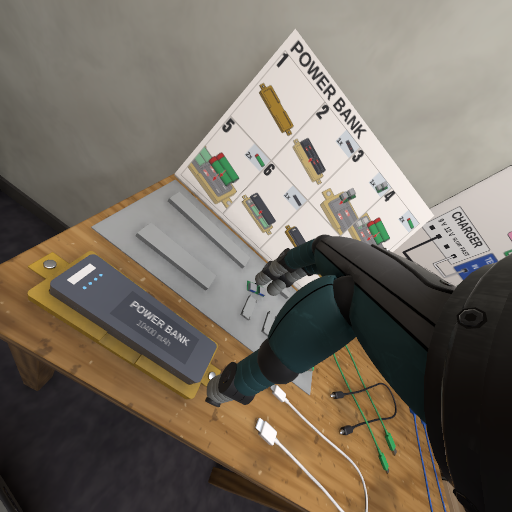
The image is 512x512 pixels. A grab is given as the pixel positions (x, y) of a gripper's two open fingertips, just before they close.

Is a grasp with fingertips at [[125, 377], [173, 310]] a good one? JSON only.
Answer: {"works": true}

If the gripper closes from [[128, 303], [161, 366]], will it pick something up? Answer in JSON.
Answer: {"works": false, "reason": "too_narrow"}

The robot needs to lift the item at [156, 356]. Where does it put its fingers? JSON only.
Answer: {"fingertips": [[99, 361], [162, 300]]}

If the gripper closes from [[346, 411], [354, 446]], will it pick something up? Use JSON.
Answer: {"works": true}

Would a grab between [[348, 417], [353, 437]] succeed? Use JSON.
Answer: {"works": true}

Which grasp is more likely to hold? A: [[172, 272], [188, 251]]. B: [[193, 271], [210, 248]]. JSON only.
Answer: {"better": "A", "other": "finger_hits_object"}

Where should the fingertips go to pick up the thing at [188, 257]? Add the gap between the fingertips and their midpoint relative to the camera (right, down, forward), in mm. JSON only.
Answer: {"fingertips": [[167, 270], [187, 248]], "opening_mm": 51, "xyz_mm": [-113, 4, 310]}

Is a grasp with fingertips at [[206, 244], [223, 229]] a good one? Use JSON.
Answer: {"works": true}

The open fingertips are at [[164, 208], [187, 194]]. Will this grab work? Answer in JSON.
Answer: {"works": false, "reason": "off_balance"}

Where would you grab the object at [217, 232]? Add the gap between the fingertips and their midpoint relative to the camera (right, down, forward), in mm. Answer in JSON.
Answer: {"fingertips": [[200, 243], [220, 222]], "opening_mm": 73, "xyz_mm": [-79, -41, 377]}

